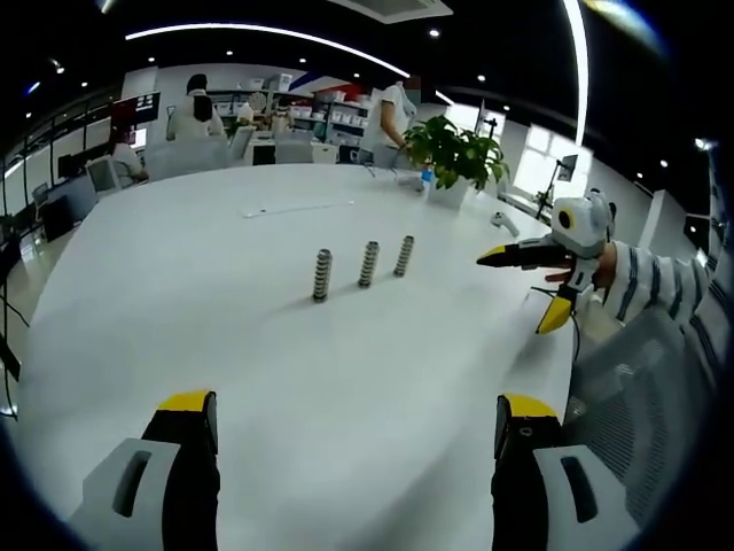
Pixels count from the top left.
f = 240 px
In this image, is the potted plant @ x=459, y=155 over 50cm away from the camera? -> yep
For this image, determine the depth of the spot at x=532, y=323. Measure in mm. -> 305
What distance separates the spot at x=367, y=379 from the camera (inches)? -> 7.5
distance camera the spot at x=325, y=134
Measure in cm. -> 367.6
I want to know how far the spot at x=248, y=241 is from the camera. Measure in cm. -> 34.0
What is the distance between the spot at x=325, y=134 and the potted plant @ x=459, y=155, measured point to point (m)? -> 3.872
